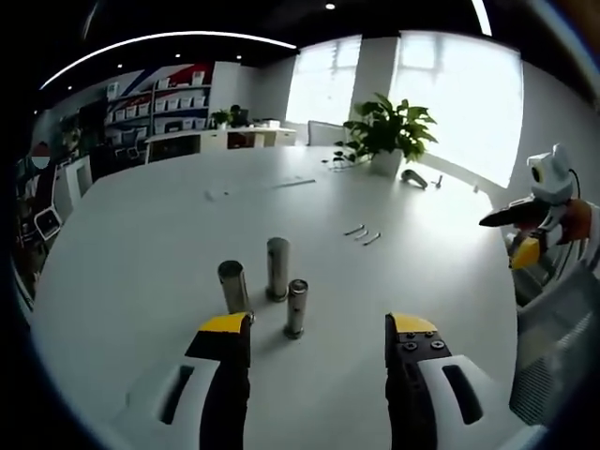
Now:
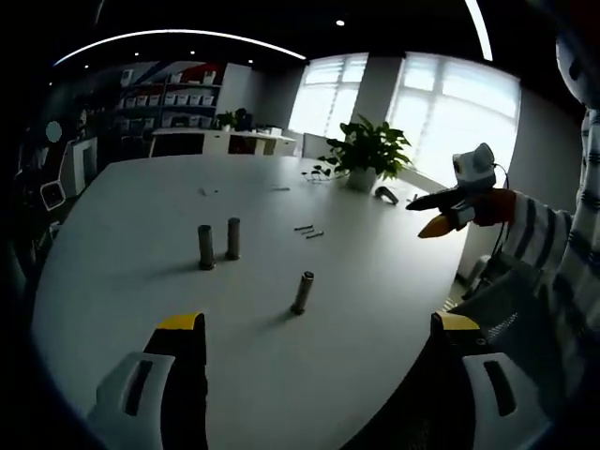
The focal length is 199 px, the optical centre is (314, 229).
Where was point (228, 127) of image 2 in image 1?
[224, 124]
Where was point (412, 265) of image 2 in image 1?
[474, 261]
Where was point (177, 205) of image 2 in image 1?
[178, 219]
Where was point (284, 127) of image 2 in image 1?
[281, 118]
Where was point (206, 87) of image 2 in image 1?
[196, 88]
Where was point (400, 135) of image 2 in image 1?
[424, 113]
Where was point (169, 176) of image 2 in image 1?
[165, 182]
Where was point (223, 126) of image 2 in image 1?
[219, 124]
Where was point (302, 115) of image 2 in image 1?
[299, 105]
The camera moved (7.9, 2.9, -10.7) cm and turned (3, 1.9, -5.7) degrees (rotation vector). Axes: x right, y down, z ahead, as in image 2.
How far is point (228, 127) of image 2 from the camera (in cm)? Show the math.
Match in image 1: (224, 124)
Lens distortion: too large to triangulate
Depth ≈ 275.2 cm
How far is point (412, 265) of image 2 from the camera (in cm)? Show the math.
Match in image 1: (474, 261)
Lens distortion: too large to triangulate
Depth ≈ 41.9 cm
